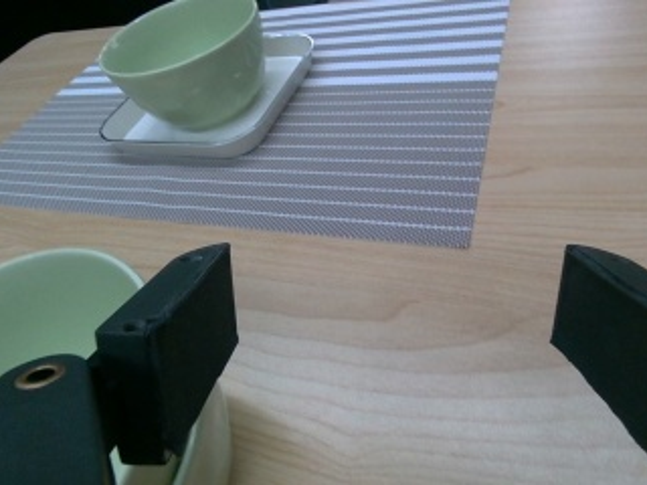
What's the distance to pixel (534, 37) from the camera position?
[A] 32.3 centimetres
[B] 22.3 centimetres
A

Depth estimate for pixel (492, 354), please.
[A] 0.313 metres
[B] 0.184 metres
B

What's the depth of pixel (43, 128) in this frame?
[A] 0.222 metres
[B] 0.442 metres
B

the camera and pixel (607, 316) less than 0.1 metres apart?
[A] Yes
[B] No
A

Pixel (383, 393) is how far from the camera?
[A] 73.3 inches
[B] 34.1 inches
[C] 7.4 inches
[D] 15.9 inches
C

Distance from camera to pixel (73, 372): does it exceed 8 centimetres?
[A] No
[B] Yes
A

